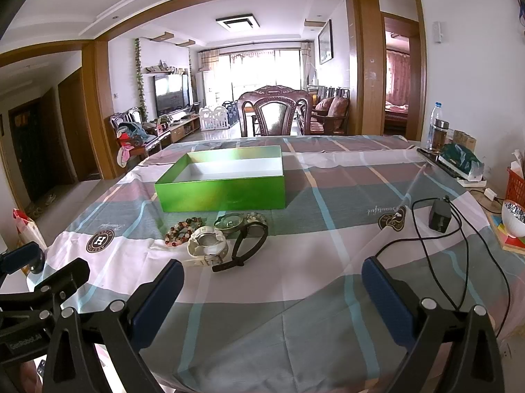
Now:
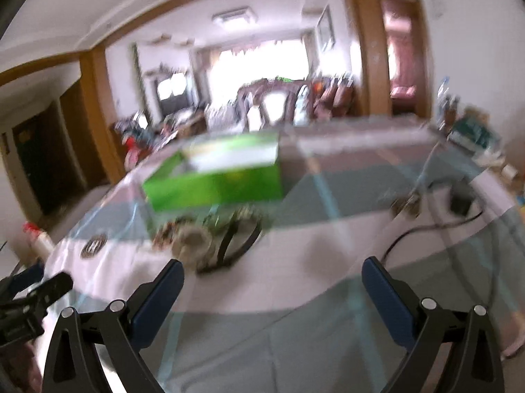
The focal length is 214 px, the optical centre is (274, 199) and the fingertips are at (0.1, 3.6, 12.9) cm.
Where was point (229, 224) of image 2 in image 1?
[239, 228]
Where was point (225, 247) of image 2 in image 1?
[237, 248]
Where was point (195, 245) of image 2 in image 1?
[210, 244]
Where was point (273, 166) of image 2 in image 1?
[278, 178]
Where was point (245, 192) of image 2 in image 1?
[251, 200]
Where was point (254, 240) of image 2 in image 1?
[262, 243]
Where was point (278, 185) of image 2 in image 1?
[282, 196]
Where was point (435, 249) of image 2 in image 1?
[414, 258]
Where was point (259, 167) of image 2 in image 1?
[265, 178]
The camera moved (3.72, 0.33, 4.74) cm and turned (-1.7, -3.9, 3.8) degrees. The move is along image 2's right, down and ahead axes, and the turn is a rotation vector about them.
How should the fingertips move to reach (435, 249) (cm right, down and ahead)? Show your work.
Same point in image 1: (414, 258)
Lens distortion: too large to triangulate
Estimated depth: about 22.3 cm
Right of the camera: about 21.8 cm
Down from the camera: about 6.9 cm
Offset = (right, down, depth) - fingertips = (21.8, 6.9, 22.3) - (0.1, 3.6, 12.9) = (21.7, 3.3, 9.4) cm
Is that point where the fingertips would close? no
